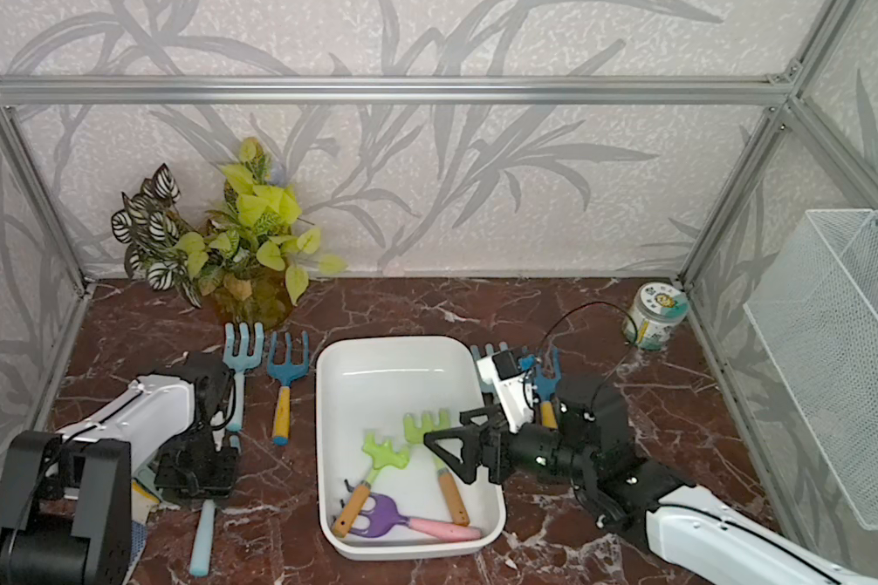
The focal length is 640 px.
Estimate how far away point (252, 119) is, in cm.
102.1
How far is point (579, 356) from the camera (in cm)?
111.5
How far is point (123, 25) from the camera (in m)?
0.905
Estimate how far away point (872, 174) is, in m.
0.835
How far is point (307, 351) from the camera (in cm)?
111.6
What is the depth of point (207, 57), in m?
0.945
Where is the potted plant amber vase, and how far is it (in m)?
(248, 265), 1.008 m
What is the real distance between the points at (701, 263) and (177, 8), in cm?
100.8
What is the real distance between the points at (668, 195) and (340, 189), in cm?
58.4
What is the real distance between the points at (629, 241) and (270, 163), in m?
0.690
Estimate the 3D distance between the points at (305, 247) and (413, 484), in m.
0.396
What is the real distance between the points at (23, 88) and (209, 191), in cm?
31.4
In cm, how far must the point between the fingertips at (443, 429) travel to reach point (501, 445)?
11.0
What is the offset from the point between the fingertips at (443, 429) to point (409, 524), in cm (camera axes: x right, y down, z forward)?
-3.5, 14.8, 9.4
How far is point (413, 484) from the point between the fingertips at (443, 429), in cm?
18.7
